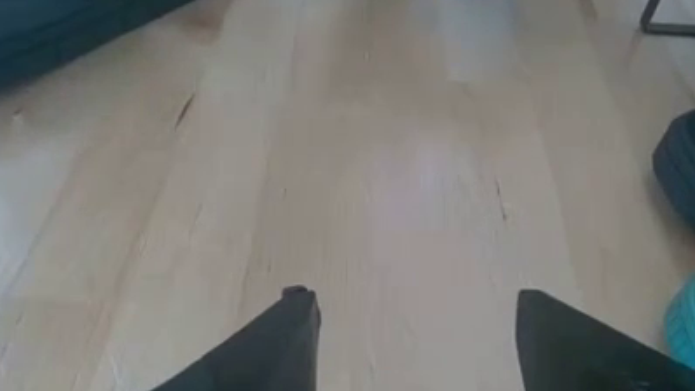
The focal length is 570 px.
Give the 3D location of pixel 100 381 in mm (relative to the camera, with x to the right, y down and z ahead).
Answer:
(-89, 67, 200)

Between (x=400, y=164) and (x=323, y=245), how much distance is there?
0.064 meters

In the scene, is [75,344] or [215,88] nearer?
[75,344]

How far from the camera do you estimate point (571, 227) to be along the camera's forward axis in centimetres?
25.3

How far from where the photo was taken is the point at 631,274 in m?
0.235

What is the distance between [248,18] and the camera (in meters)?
0.380

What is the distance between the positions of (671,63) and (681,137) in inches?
4.84

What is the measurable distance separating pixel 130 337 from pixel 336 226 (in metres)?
0.096

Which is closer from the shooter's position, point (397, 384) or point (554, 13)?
point (397, 384)

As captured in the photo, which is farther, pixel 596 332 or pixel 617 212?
pixel 617 212

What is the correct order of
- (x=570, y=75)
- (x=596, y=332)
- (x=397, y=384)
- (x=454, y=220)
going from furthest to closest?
(x=570, y=75), (x=454, y=220), (x=397, y=384), (x=596, y=332)

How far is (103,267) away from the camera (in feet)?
0.774

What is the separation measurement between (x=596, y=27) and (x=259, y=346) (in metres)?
0.372

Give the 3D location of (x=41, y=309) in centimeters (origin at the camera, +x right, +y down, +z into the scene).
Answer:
(-12.0, 4.5, 22.1)

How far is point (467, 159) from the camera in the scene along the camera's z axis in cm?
28.5

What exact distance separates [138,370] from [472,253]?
0.464 ft

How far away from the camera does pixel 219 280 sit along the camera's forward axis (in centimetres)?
23.2

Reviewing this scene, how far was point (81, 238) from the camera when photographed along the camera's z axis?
24.7 centimetres

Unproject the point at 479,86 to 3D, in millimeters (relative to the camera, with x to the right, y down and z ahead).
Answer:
(77, -63, 330)

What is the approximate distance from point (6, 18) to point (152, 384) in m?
0.221

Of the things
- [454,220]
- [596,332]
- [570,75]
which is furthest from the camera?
[570,75]

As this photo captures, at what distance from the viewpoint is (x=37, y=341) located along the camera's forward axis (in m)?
0.211

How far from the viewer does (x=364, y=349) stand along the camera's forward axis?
8.27 inches
